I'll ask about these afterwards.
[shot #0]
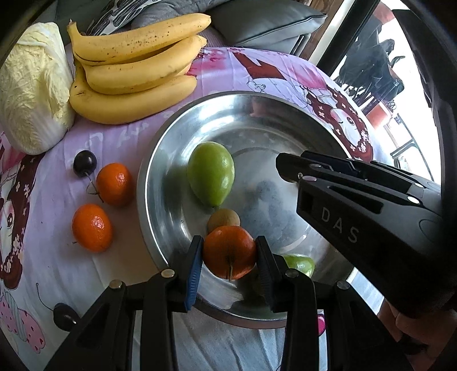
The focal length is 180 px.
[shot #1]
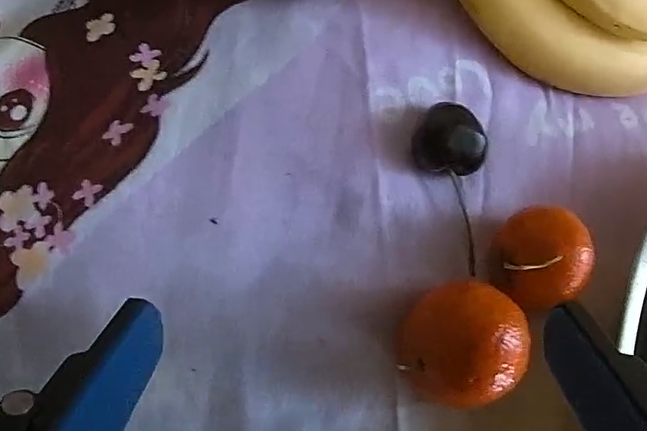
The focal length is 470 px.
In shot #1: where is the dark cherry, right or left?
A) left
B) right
B
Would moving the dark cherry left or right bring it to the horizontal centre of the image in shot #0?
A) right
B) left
A
